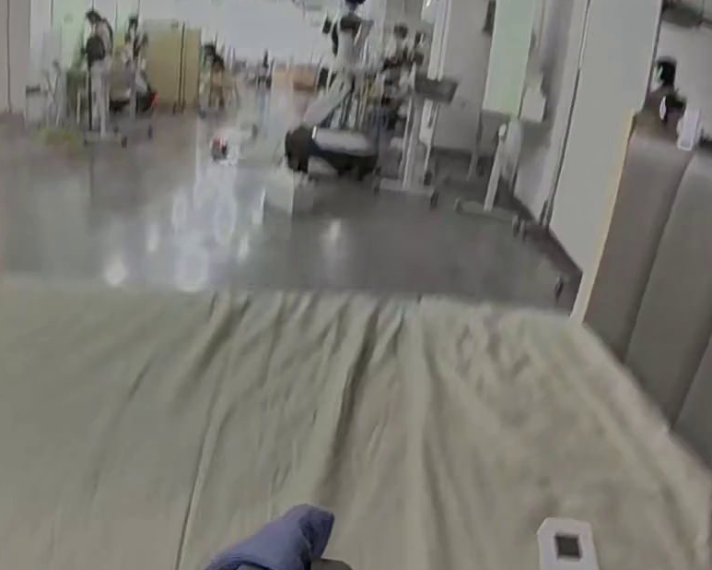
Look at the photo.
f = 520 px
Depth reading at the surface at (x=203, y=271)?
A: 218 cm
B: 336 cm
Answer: A
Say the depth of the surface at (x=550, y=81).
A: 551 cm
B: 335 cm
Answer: B
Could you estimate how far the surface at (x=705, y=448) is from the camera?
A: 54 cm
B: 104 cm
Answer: A
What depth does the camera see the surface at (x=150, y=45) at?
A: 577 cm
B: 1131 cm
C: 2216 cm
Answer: A
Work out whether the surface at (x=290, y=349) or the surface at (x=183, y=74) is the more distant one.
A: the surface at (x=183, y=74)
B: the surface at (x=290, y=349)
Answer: A
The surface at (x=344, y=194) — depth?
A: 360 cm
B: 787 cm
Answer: A
